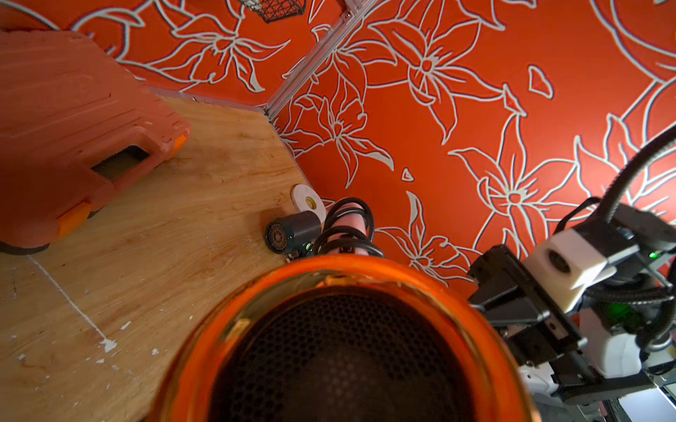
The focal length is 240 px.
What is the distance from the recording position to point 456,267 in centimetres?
71.4

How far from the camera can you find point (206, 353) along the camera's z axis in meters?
0.063

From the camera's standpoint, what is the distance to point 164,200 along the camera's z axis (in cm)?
40.9

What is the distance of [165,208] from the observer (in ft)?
1.322

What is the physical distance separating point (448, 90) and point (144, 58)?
695 millimetres

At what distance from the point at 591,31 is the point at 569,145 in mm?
234

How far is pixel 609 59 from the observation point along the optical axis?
528 millimetres

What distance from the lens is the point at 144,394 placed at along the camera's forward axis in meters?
0.273

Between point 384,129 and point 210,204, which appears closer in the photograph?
point 210,204

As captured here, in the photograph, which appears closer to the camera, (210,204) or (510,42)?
(210,204)

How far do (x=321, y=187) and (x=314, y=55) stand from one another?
38.8 cm

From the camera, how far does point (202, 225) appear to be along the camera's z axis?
0.445 metres

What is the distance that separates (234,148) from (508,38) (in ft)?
2.413

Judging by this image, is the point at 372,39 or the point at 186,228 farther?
the point at 372,39

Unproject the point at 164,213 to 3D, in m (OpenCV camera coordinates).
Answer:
(-0.298, 0.015, 0.396)

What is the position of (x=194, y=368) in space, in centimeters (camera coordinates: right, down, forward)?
(-3.8, 4.0, 6.1)

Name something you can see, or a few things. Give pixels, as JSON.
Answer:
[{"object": "orange-rimmed grille", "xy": [344, 357]}, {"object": "handle", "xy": [347, 234]}]

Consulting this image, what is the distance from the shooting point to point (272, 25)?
0.574m
